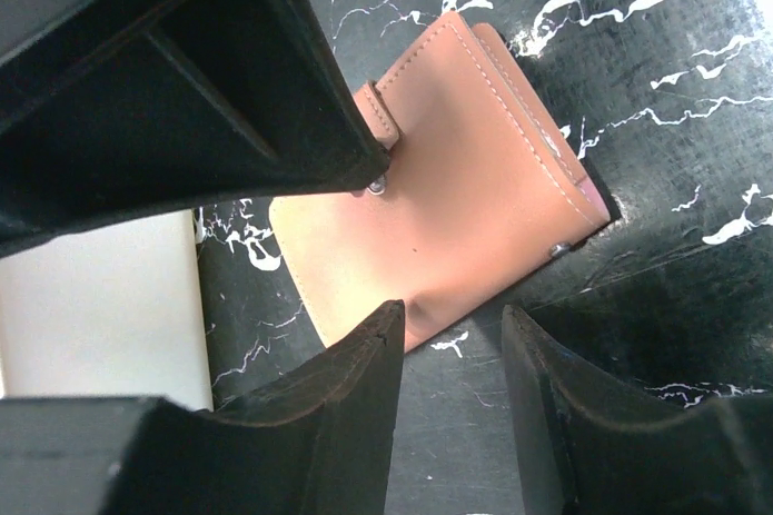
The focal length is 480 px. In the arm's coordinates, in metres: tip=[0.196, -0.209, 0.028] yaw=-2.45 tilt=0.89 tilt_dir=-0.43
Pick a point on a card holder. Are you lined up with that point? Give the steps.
Card holder: at (488, 202)
Going straight down, the gripper lands at: (457, 312)
Error right in the image: about 0.014 m
Error up in the image: about 0.035 m
Image right, in the arm's axes = (cos(yaw), sin(yaw)) = (cos(-2.45), sin(-2.45)) = (-0.770, -0.638)
Image up, in the arm's axes = (-sin(yaw), cos(yaw)) = (0.638, -0.770)
Move = error right * image right + error up * image up = 0.014 * (-0.770, -0.638) + 0.035 * (0.638, -0.770) = (0.012, -0.036) m
Target = tip + move = (0.196, -0.209) + (0.012, -0.036) = (0.208, -0.245) m
Length of the move = sqrt(0.012^2 + (-0.036)^2) = 0.038 m
Lined up (within 0.02 m)? 0.038 >= 0.02, so no
